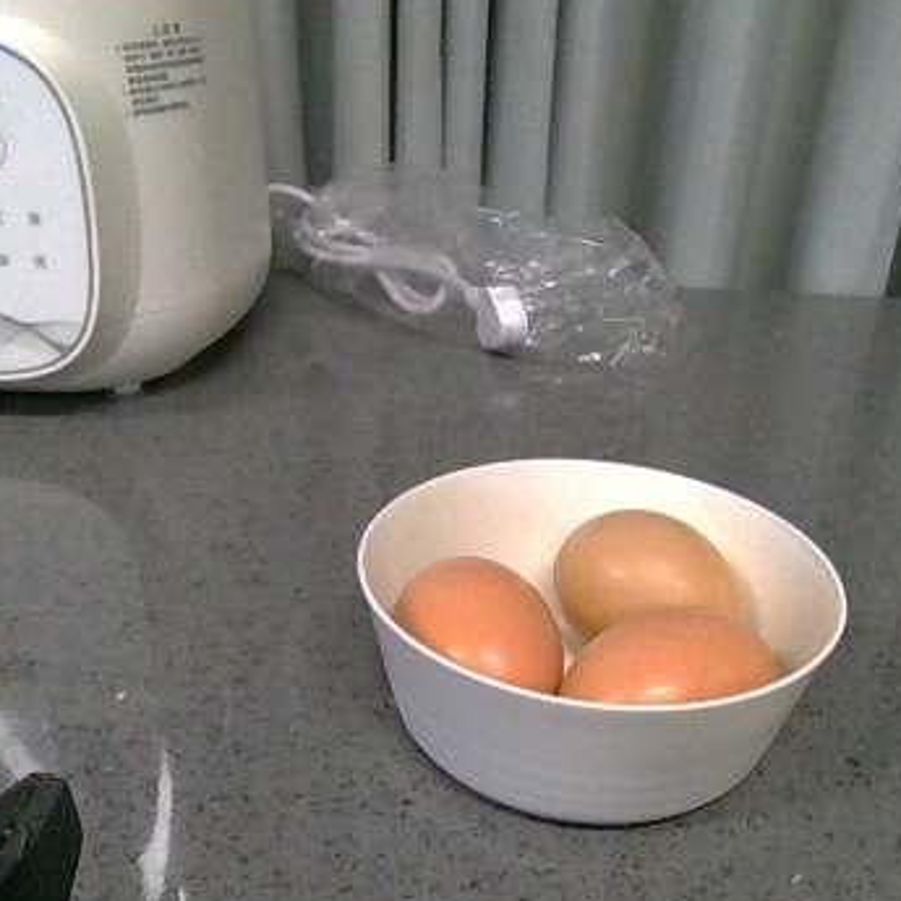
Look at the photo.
gripper axis vs the topmost egg at pixel [622, 562]: inside 36 millimetres? (yes/no)
No.
Is the separation between the white bowl at pixel [541, 756] and the tool tip below 57 millimetres? (yes/no)
No.
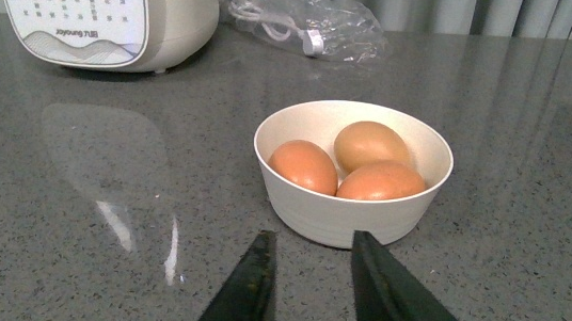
gripper axis vs the white bowl at pixel [328, 221]: inside 40 millimetres? (yes/no)
No.
Is the separation between the egg at pixel [302, 162] and the tool tip below 100 millimetres? (yes/no)
No.
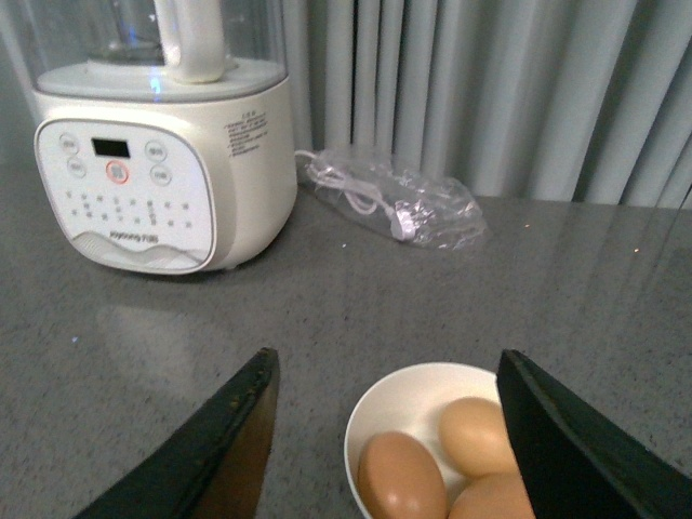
Is the separation between the white bowl at pixel [407, 400] and the tool tip below 100 millimetres? (yes/no)
No.
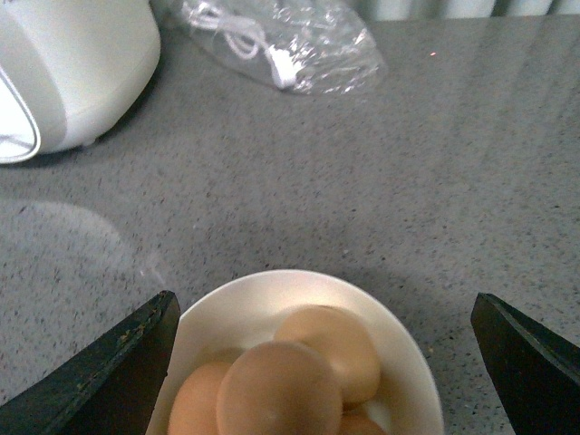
Is the separation between the white bowl at pixel [240, 314] and the tool tip below 50 millimetres? (yes/no)
No.
